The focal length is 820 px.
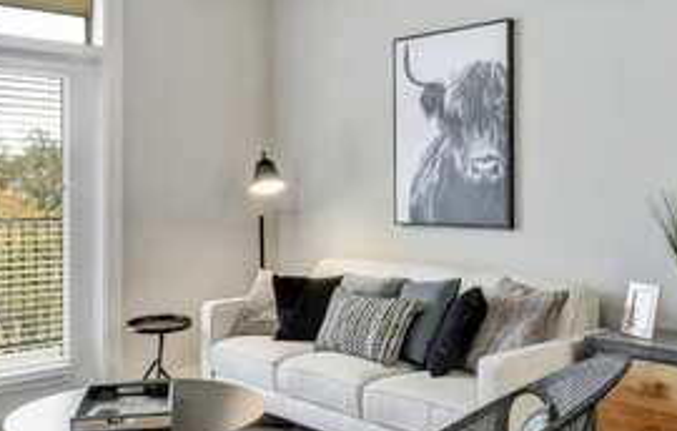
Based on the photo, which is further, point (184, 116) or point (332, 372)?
point (184, 116)

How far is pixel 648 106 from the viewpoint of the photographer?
11.2ft

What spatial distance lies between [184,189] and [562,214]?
2299 millimetres

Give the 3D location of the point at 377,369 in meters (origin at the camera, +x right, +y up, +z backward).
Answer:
(0.17, -0.67, -3.63)

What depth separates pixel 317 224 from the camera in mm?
5071

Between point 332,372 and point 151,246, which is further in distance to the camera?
point 151,246

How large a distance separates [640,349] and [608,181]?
0.87 m

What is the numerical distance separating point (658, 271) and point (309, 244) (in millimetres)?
2291

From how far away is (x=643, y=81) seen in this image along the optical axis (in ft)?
11.3

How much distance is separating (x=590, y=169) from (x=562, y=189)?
0.55ft

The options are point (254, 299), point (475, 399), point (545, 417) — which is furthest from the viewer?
point (254, 299)

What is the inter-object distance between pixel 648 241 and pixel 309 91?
94.3 inches

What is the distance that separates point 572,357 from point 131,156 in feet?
8.86

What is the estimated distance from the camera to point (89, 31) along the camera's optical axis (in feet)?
15.1

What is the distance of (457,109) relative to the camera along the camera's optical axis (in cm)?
416

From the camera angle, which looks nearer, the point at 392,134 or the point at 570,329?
the point at 570,329

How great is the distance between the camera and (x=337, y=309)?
4023mm

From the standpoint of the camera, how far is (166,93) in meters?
4.86

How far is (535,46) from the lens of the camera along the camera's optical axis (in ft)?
12.6

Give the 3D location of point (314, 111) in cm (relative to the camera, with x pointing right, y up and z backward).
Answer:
(-14, 65, -506)

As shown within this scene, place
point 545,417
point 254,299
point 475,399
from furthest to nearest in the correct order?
point 254,299
point 475,399
point 545,417

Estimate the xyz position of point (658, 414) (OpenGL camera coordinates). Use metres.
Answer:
(1.13, -0.70, -2.92)

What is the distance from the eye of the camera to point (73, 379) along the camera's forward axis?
4.58 meters
